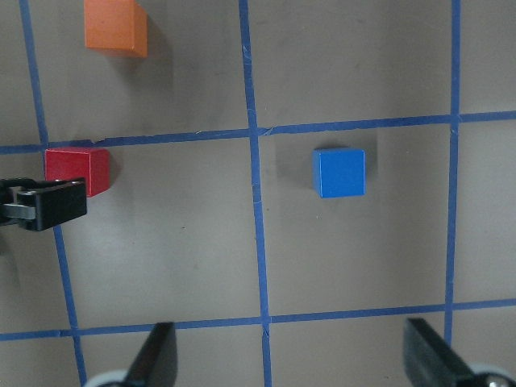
the blue block at (339, 167) along-axis distance ahead of gripper	0.245 meters.
the red block at (65, 163) sideways distance from gripper	0.216 meters left.
in-plane offset from the tool axis to the blue block at (339, 167)	0.072 meters right, then 0.059 meters up.
viewer distance to the red block at (65, 163)	0.393 meters.
